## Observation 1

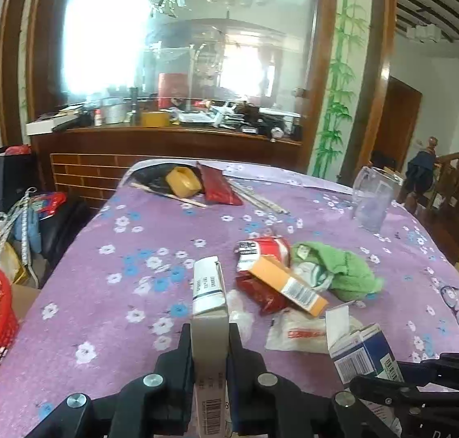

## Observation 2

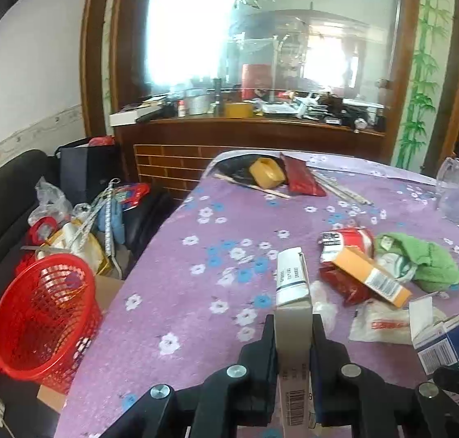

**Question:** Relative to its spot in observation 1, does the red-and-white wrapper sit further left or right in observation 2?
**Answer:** Right

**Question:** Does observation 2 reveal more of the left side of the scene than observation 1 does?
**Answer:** Yes

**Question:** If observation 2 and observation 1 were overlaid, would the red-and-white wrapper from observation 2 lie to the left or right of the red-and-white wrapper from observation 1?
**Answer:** Right

